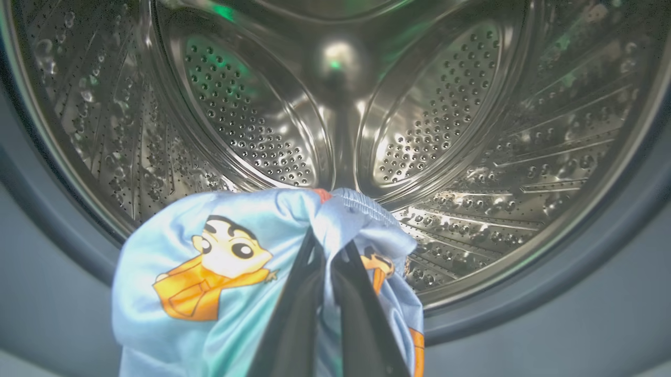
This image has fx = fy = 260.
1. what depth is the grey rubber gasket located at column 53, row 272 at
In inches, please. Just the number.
5
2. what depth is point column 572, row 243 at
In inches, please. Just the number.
6
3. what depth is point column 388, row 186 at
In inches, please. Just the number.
18
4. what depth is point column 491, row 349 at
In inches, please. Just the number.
6
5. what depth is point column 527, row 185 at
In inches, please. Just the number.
12
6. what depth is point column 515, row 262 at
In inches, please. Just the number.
7
